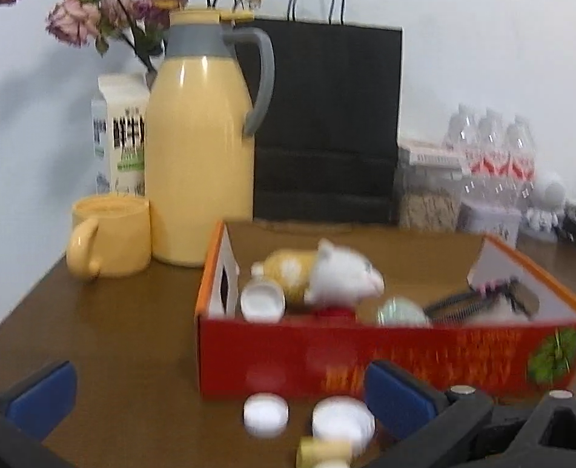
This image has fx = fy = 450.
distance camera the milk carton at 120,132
about 22.2 inches
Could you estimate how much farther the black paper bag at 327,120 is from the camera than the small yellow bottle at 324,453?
about 16.4 inches
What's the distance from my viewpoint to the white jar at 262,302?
about 16.4 inches
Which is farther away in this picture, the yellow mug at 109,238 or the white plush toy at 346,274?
the yellow mug
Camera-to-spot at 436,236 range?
about 20.3 inches
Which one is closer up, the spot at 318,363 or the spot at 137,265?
the spot at 318,363
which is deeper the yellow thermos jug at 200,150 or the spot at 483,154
the spot at 483,154
